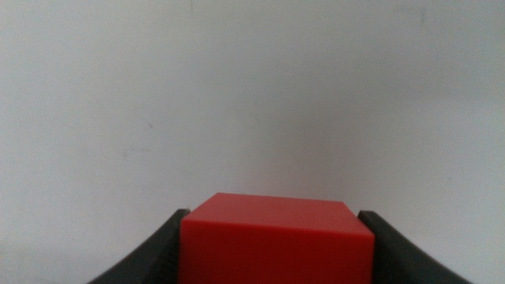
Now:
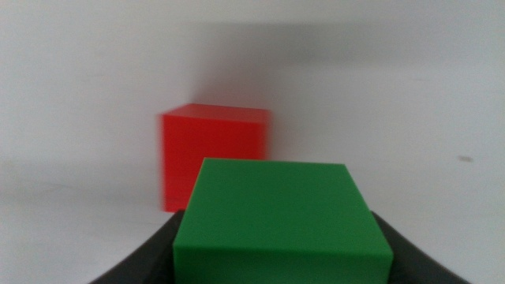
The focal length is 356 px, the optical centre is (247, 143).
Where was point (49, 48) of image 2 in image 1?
[78, 112]
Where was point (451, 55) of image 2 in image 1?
out of view
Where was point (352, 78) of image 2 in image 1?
[448, 184]
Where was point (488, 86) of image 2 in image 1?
out of view
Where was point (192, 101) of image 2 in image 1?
[246, 192]
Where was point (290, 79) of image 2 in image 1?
[372, 177]
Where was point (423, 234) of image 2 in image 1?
out of view
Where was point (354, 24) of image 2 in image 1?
[452, 121]
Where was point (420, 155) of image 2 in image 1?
out of view
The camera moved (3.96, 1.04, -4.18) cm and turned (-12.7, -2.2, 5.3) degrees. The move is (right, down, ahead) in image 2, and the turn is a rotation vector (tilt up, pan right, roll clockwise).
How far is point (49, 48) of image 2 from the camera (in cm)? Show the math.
Match in image 1: (78, 112)
Lens distortion: small
With the camera's turn undone = (78, 112) rotated by (12.7, 2.2, -5.3) degrees = (82, 47)
Parallax in x = 82 − 49 = 33 px
Pixels from centre = 82 − 247 = -165 px
Depth = (focal length × move right − pixels from centre × move ahead) ÷ parallax = (356 × 3.96 − (-165) × (-4.18)) ÷ 33 = (1409.76 − 689.7) ÷ 33 = 720.06 ÷ 33 = 21.8 cm
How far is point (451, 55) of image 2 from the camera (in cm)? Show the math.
Match in image 1: out of view, so can't triangulate
Depth ≈ 19.7 cm
